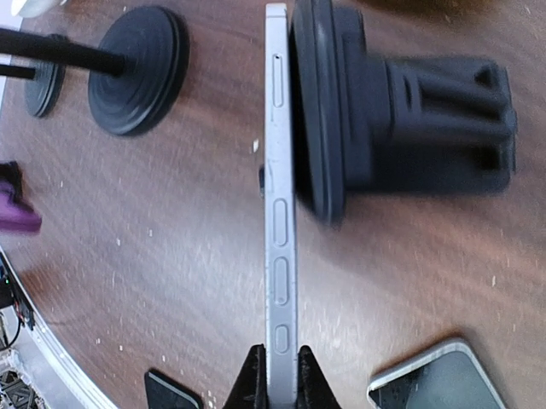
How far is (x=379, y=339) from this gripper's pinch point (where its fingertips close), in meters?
0.091

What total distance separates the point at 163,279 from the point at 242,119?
0.138 metres

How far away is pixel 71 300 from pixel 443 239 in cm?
40.2

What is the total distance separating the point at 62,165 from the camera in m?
0.262

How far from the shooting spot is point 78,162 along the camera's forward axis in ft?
0.811

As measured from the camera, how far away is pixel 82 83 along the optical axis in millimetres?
236

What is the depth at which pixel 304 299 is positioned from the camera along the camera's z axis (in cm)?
16.9

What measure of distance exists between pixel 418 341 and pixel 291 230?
0.440ft

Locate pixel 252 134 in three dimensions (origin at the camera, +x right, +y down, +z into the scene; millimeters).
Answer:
(-15, -41, 170)

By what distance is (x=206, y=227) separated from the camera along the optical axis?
0.626 ft

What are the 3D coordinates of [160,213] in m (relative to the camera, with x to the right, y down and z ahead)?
(-0.087, 0.008, 0.205)

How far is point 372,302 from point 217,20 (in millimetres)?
207

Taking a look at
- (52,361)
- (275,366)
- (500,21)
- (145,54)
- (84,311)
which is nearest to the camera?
(275,366)

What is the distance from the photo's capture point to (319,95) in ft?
0.210

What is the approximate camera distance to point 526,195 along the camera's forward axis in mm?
114

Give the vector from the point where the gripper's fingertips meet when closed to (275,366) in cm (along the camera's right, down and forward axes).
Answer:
(-0.2, -1.4, -2.9)

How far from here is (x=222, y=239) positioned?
7.35 inches

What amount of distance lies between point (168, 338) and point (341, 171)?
23.1cm

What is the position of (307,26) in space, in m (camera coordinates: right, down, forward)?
(0.008, -0.047, 0.067)

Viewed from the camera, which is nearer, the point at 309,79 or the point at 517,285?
the point at 309,79

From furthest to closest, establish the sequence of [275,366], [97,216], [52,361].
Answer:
[52,361]
[97,216]
[275,366]

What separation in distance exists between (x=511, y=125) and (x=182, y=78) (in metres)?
0.197

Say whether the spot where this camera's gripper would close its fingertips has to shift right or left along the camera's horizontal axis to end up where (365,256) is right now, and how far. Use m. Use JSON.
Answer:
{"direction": "right", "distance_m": 0.047}

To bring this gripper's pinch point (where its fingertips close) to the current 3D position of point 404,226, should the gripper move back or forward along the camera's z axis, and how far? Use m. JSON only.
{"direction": "forward", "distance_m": 0.051}

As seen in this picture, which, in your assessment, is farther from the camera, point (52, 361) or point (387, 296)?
point (52, 361)

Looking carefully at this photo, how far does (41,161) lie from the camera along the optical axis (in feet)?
0.941

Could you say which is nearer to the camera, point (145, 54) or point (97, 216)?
point (145, 54)
